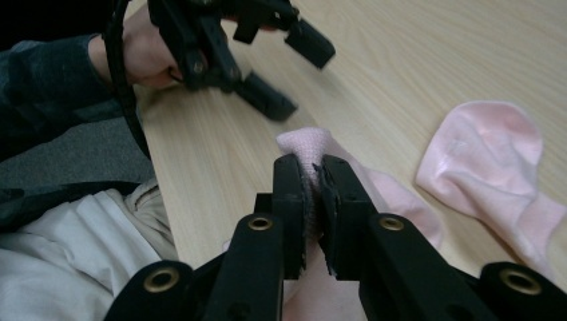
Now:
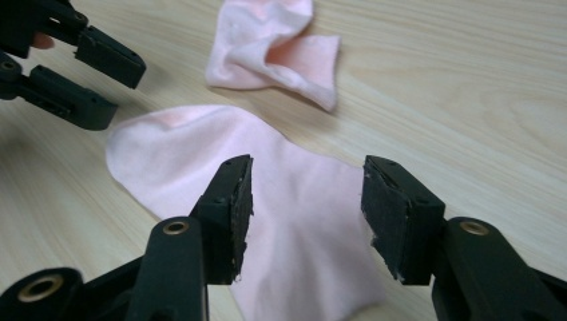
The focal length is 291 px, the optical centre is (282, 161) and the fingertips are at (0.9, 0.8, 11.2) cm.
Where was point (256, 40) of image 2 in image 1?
[489, 179]
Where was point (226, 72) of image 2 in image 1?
[443, 186]
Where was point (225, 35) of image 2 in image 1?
[444, 142]
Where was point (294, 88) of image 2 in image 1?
[514, 244]
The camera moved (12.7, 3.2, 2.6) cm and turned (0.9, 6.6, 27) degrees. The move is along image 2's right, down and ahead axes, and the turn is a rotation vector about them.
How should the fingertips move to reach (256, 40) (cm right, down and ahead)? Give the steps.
Match in image 1: (489, 179)
Lens distortion: small
Corrected for the turn = (489, 179) rotated by (-0.9, -6.6, -27) degrees = (431, 100)
Parallax in x = 431 - 256 = 175 px
Pixels from centre = 431 - 282 = 149 px
Depth = (focal length * move right - pixels from centre * move ahead) / parallax = (291 * 12.7 - 149 * 2.6) / 175 = (3695.7 - 387.4) / 175 = 3308.3 / 175 = 18.9 cm
Right of the camera = (x - centre x) * depth / focal length = (256 - 282) * 18.9 / 291 = -1.7 cm
Down from the camera = (y - centre y) * depth / focal length = (40 - 161) * 18.9 / 291 = -7.9 cm
From the fingertips = (right, down, depth) - fingertips = (-1.7, -7.9, 18.9) - (0.9, 0.8, 11.2) = (-2.6, -8.7, 7.7) cm
Between the fingers? no
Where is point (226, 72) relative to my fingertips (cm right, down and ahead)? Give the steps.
Match in image 1: (443, 186)
Lens distortion: small
Corrected for the turn = (443, 186) rotated by (-0.9, -6.6, -27) degrees = (398, 125)
Parallax in x = 398 - 226 = 172 px
Pixels from centre = 398 - 282 = 116 px
Depth = (focal length * move right - pixels from centre * move ahead) / parallax = (291 * 12.7 - 116 * 2.6) / 172 = (3695.7 - 301.6) / 172 = 3394.1 / 172 = 19.7 cm
Right of the camera = (x - centre x) * depth / focal length = (226 - 282) * 19.7 / 291 = -3.8 cm
Down from the camera = (y - centre y) * depth / focal length = (72 - 161) * 19.7 / 291 = -6.0 cm
From the fingertips = (right, down, depth) - fingertips = (-3.8, -6.0, 19.7) - (0.9, 0.8, 11.2) = (-4.7, -6.8, 8.5) cm
Between the fingers? no
